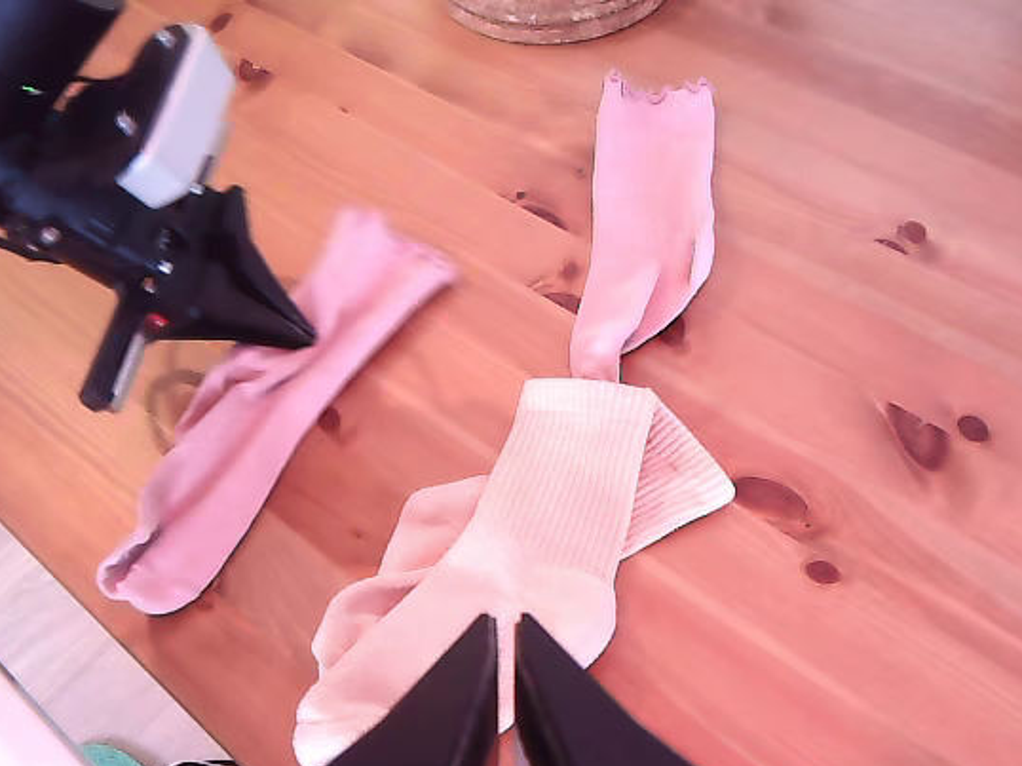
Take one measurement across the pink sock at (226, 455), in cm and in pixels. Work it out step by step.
True size ≈ 24.0 cm
Edge pixels: (113, 597), (400, 240)
Apparent size = √((400 - 113)² + (597 - 240)²) = 458 px
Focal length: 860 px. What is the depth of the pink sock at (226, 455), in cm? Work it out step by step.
Depth = focal length × true size / apparent size = 860 × 24.0 / 458 = 45.1 cm
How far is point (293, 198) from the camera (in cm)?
52.8
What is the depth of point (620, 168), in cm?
50.2
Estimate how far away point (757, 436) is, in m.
0.42
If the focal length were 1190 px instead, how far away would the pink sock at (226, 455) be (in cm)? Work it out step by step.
Depth = focal length × true size / apparent size = 1190 × 24.0 / 458 = 62.4 cm
